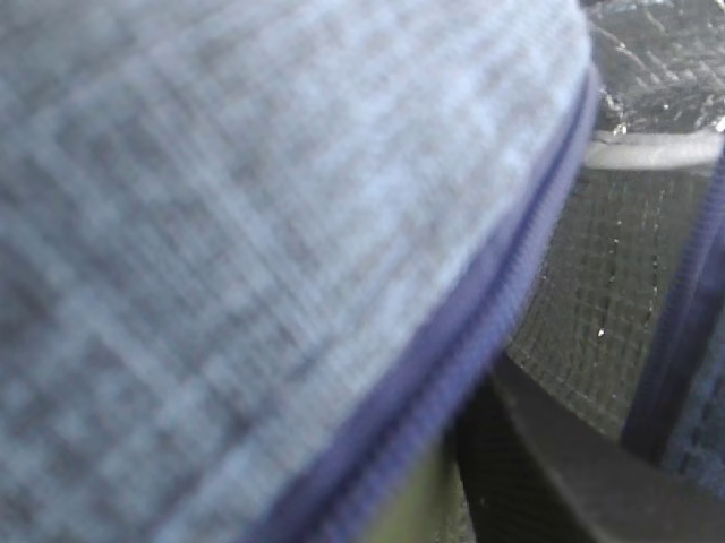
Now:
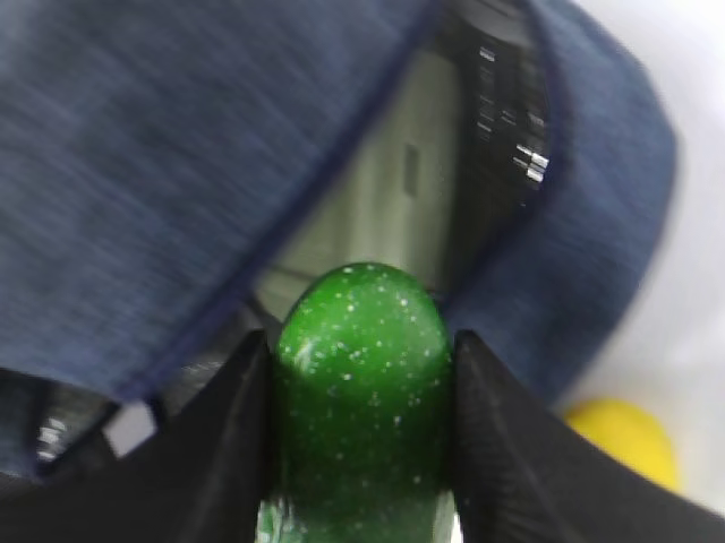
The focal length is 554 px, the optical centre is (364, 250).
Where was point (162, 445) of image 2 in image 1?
on the gripper
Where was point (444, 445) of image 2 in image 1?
on the gripper
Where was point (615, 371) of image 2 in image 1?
out of view
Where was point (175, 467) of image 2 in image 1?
on the gripper
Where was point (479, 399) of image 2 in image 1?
on the gripper
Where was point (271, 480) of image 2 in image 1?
on the gripper
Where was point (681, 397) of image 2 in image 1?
out of view
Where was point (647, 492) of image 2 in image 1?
on the gripper
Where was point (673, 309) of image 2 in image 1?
out of view
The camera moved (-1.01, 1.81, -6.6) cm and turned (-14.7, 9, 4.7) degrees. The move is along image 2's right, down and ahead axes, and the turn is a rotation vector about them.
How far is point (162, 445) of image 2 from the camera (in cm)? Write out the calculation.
Same point in image 1: it moves with the camera, so can't triangulate
Estimated depth ~ 7.8 cm
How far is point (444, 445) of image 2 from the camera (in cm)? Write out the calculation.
Same point in image 1: it moves with the camera, so can't triangulate
Estimated depth ~ 10.0 cm
